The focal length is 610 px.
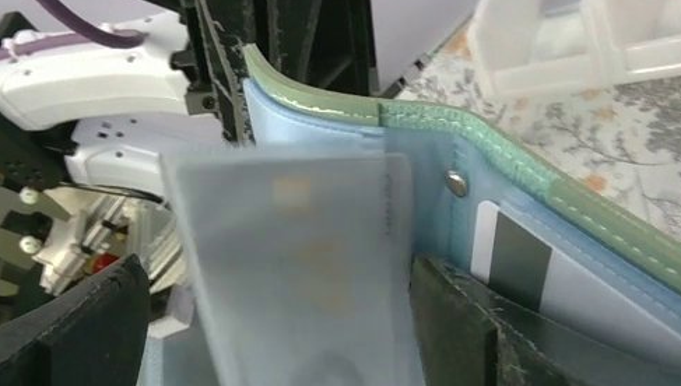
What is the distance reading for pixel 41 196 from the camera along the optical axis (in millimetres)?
1327

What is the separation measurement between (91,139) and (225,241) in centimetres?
38.9

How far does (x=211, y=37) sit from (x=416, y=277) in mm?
117

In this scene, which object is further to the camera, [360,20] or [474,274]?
[360,20]

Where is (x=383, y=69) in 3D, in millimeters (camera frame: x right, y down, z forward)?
(56, -168, 829)

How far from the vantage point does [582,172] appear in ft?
1.66

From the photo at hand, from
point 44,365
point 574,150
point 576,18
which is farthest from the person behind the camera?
point 576,18

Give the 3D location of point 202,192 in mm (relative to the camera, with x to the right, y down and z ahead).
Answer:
(-32, 0, 136)

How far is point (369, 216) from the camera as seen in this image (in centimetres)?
13.9

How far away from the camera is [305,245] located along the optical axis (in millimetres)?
146

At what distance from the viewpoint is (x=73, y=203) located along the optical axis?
136.8cm

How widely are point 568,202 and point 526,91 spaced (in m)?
0.48

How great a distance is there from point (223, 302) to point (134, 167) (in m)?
0.36

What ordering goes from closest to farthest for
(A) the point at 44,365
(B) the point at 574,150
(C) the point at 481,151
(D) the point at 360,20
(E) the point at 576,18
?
(A) the point at 44,365, (C) the point at 481,151, (D) the point at 360,20, (B) the point at 574,150, (E) the point at 576,18

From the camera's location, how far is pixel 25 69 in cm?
41.2

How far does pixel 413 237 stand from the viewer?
0.468 ft

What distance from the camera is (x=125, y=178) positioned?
50.1 cm

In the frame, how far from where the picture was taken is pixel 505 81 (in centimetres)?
56.3

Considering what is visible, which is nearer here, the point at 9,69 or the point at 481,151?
the point at 481,151

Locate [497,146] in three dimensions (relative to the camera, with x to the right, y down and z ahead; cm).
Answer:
(3.0, -0.9, 12.0)

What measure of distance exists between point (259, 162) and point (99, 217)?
1.33 metres

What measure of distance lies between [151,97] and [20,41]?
0.414 ft
